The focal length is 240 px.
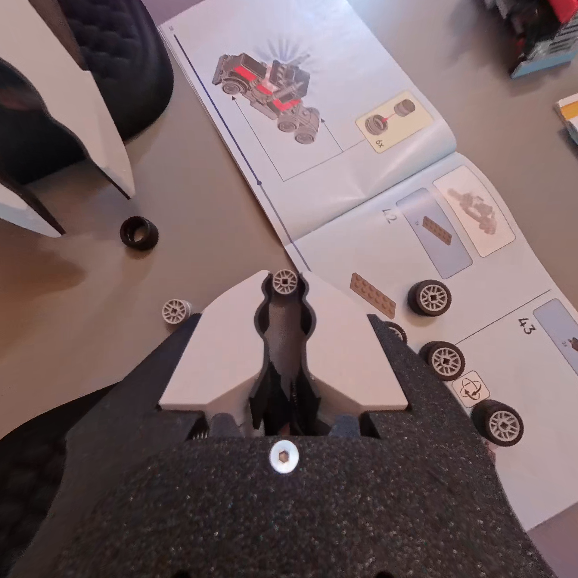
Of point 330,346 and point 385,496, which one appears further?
point 330,346

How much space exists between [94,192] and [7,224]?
6.4cm

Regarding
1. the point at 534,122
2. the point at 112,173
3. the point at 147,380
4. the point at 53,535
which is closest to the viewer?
the point at 53,535

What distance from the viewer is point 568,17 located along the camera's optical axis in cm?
13.3

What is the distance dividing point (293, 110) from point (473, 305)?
0.170 metres

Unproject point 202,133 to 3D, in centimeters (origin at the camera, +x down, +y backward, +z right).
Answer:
(-10.9, -16.9, -6.0)

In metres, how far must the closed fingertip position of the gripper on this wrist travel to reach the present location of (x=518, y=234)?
0.142

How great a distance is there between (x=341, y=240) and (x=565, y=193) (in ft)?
0.454

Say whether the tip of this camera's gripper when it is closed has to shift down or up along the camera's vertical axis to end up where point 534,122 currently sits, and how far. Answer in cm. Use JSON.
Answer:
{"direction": "up", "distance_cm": 9.8}

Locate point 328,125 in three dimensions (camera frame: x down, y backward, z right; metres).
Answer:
(-0.110, -0.162, 0.027)

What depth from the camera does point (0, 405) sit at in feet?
0.495

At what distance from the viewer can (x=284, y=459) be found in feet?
0.176

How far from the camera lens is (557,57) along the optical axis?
6.03 inches

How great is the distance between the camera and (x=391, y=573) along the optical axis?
0.122ft

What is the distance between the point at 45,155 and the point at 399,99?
237mm

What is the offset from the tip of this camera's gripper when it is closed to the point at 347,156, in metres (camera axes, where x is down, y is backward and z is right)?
(-0.078, -0.014, 0.040)

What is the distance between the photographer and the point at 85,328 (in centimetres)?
15.5

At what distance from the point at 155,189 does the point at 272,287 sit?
0.345 ft

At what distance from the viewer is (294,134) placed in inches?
6.41

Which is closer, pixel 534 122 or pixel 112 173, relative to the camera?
pixel 112 173

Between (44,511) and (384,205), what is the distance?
248mm

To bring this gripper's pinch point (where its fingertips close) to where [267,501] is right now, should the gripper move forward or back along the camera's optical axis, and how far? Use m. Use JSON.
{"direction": "back", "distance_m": 0.101}

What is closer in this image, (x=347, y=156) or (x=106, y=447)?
(x=106, y=447)

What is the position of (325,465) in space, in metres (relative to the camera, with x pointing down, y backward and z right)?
(0.036, -0.049, 0.007)

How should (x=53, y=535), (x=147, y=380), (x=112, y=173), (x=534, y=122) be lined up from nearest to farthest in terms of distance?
(x=53, y=535), (x=147, y=380), (x=112, y=173), (x=534, y=122)

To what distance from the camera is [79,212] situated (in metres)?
0.166

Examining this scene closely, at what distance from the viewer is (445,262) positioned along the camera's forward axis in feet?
0.477
